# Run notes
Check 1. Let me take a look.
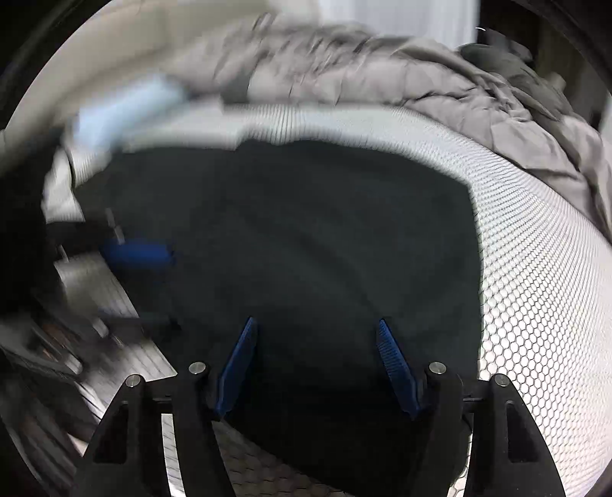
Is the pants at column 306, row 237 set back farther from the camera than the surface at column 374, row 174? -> No
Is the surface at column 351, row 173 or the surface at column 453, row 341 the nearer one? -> The surface at column 453, row 341
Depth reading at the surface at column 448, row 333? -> 12.2 cm
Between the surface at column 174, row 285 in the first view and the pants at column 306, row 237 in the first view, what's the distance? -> 10.1 cm
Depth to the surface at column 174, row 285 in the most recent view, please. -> 14.6 cm
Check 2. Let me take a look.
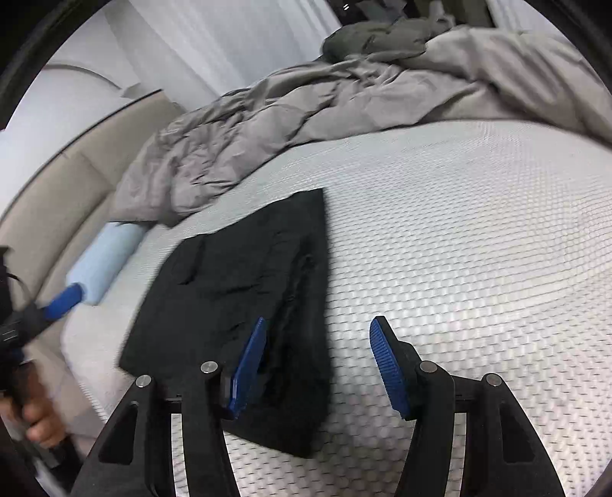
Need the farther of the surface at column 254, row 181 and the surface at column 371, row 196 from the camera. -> The surface at column 254, row 181
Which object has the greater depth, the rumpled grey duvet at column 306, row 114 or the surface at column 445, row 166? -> The rumpled grey duvet at column 306, row 114
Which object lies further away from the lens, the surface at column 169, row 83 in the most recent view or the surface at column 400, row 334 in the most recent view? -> The surface at column 169, row 83 in the most recent view
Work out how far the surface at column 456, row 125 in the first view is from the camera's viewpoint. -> 37.5 cm
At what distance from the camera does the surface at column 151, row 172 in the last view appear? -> 65.6 cm
